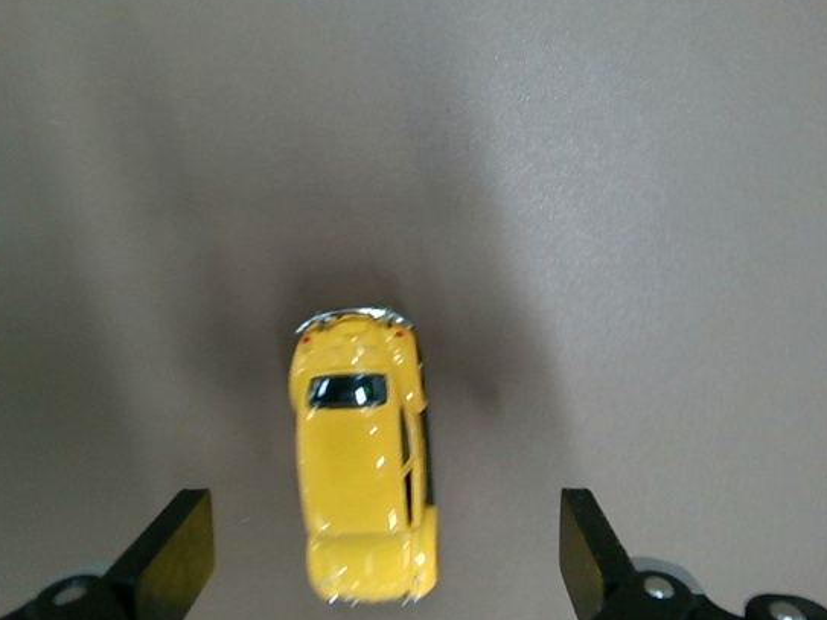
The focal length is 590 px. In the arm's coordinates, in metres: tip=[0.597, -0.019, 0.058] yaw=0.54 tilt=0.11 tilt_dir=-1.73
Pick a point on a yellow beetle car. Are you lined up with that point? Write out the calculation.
Yellow beetle car: pixel (364, 462)
Spot straight below the gripper: (399, 453)
Gap right in the image ≈ -0.011 m
Gap up in the image ≈ -0.003 m
Image right, in the arm's axes = (cos(yaw), sin(yaw)) = (cos(0.54), sin(0.54)) = (0.858, 0.514)
Image up, in the arm's axes = (-sin(yaw), cos(yaw)) = (-0.514, 0.858)
Move = gap right × image right + gap up × image up = -0.011 × (0.858, 0.514) + (-0.003) × (-0.514, 0.858) = (-0.008, -0.008) m
New position = tip + move = (0.597, -0.019) + (-0.008, -0.008) = (0.589, -0.027) m
Length of the move = √((-0.008)² + (-0.008)²) = 0.011 m
Lined up (within 0.02 m)? 0.011 < 0.02, so yes
